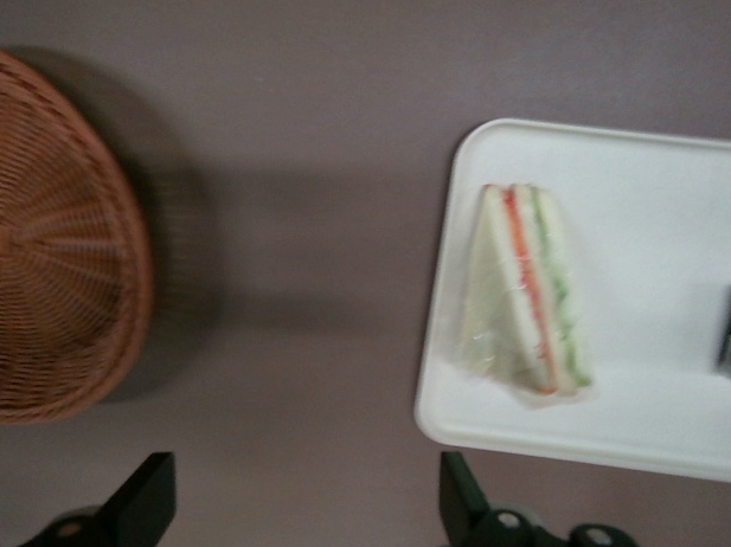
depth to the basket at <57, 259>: 36.7 cm.
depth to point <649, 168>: 31.8 cm.
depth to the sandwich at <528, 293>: 31.1 cm.
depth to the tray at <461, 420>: 38.9 cm.
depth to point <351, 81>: 32.1 cm.
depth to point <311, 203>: 34.9 cm.
